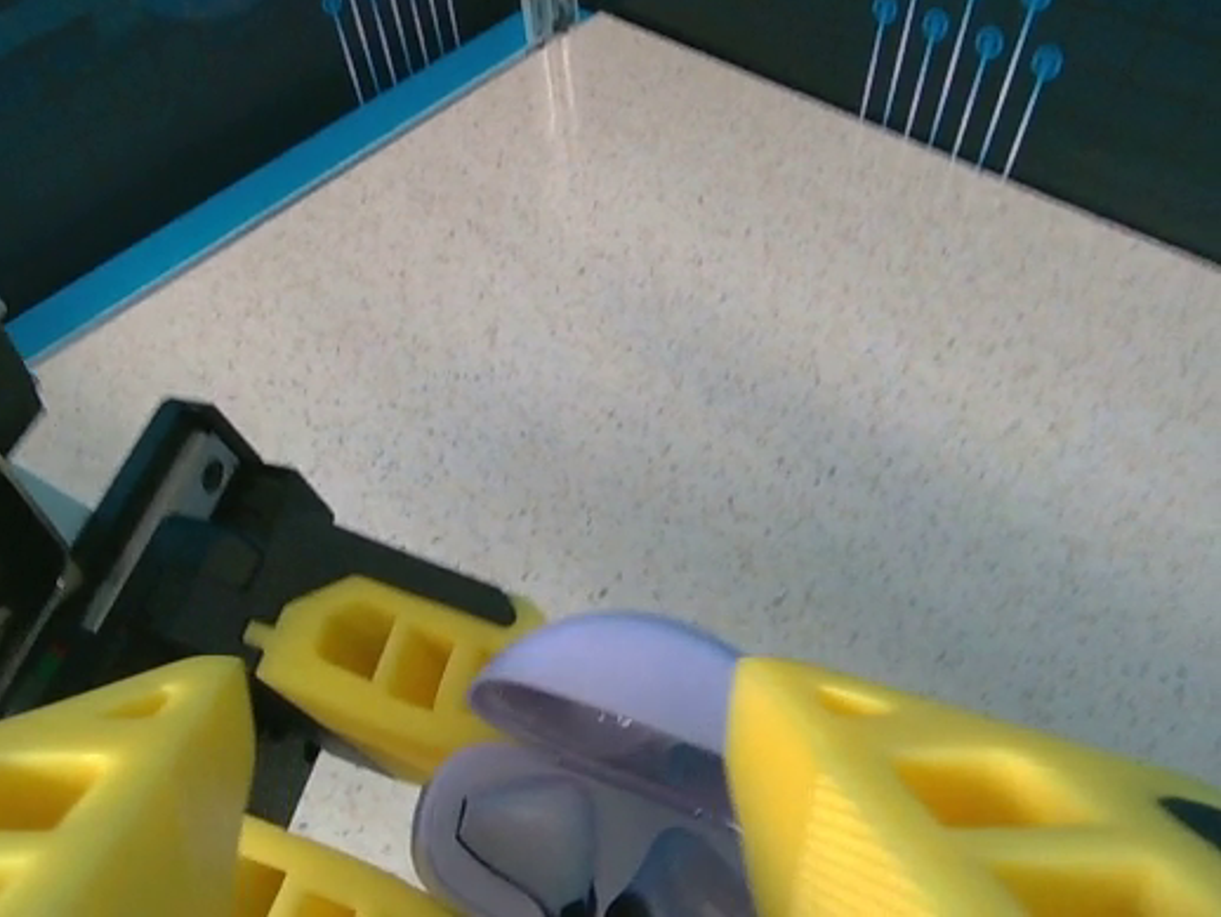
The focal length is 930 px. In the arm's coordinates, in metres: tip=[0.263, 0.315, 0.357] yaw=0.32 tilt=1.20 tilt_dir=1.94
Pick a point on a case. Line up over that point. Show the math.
Case: at (531, 854)
Spot straight below the gripper: (519, 793)
Error right in the picture ≈ 0.001 m
Error up in the picture ≈ -0.007 m
Picture right, in the arm's axes = (cos(yaw), sin(yaw)) = (cos(0.32), sin(0.32)) = (0.949, 0.315)
Picture up, in the arm's axes = (-sin(yaw), cos(yaw)) = (-0.315, 0.949)
Move = error right × picture right + error up × picture up = 0.001 × (0.949, 0.315) + (-0.007) × (-0.315, 0.949) = (0.003, -0.006) m
New position = tip + move = (0.263, 0.315) + (0.003, -0.006) = (0.266, 0.309) m
Length of the move = √(0.003² + (-0.006)²) = 0.007 m
Lined up to begin with (within 0.02 m)? 0.007 < 0.02, so yes
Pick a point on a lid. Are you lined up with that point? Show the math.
Lid: at (625, 682)
Spot straight below the gripper: (519, 793)
Error right in the picture ≈ 0.014 m
Error up in the picture ≈ 0.008 m
Picture right, in the arm's axes = (cos(yaw), sin(yaw)) = (cos(0.32), sin(0.32)) = (0.949, 0.315)
Picture up, in the arm's axes = (-sin(yaw), cos(yaw)) = (-0.315, 0.949)
Move = error right × picture right + error up × picture up = 0.014 × (0.949, 0.315) + 0.008 × (-0.315, 0.949) = (0.011, 0.012) m
New position = tip + move = (0.263, 0.315) + (0.011, 0.012) = (0.274, 0.327) m
Length of the move = √(0.011² + 0.012²) = 0.016 m
Lined up (within 0.02 m)? 0.016 < 0.02, so yes
